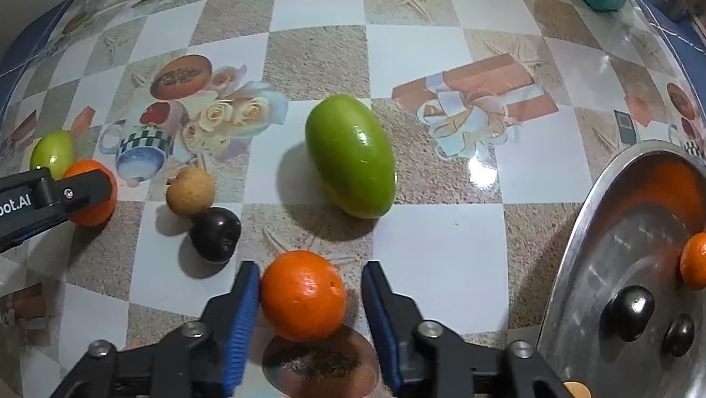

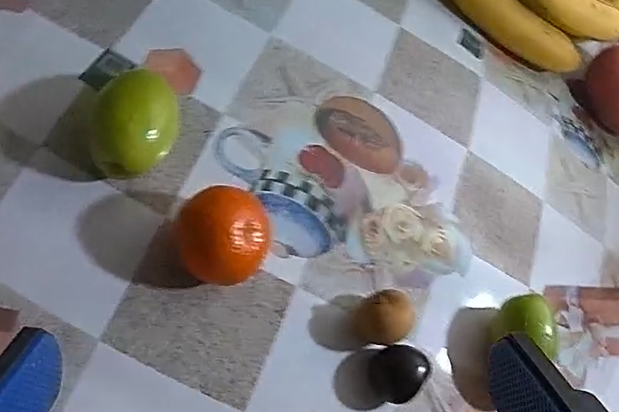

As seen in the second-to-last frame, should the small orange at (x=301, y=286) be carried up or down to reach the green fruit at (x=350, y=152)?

up

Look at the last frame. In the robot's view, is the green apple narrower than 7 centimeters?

yes

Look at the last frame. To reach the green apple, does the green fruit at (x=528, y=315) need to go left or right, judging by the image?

left

